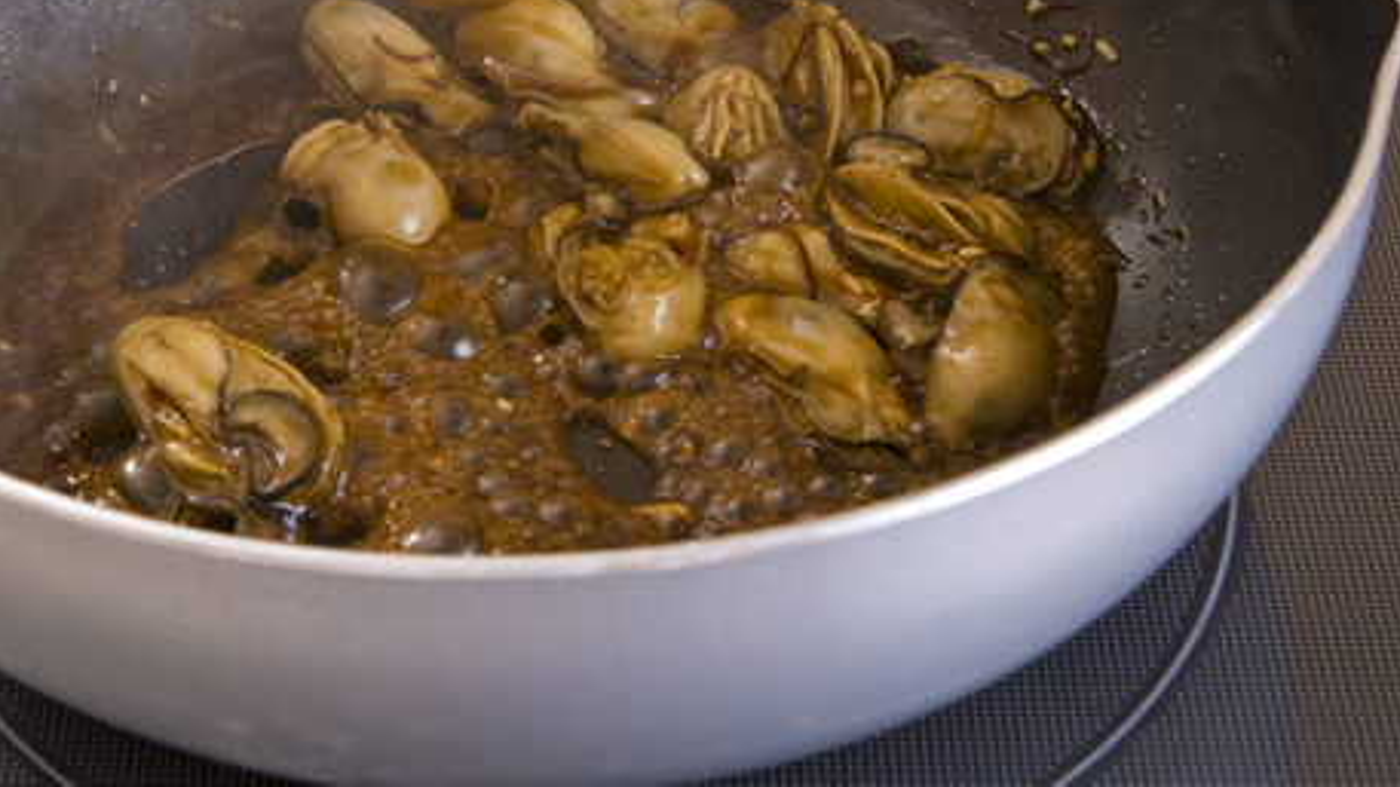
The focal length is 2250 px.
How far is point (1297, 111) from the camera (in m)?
0.464
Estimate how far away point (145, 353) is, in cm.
44.5
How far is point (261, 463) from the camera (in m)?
0.435
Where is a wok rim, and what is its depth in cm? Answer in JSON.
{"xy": [620, 555], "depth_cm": 32.5}
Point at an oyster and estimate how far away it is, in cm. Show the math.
Location: (225, 414)
Edges: (114, 341), (332, 488)
Size in pixels = √((332 − 114)² + (488 − 341)²) = 263 px
Real size ≈ 5.1 cm
Depth = focal length × real size ÷ size in pixels = 2250 × 5.1 ÷ 263 = 43.6 cm
